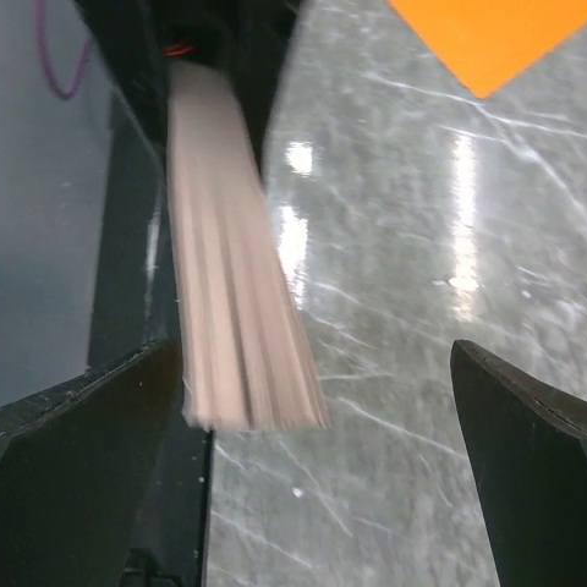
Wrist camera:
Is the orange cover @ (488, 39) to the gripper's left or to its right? I'm going with right.
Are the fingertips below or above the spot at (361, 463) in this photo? The fingertips appear above the spot at (361, 463) in the photo.
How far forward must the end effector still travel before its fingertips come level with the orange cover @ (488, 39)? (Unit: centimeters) About 37.2 cm along the axis.
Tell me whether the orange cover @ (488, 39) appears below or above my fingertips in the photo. In the photo, the orange cover @ (488, 39) is above the fingertips.
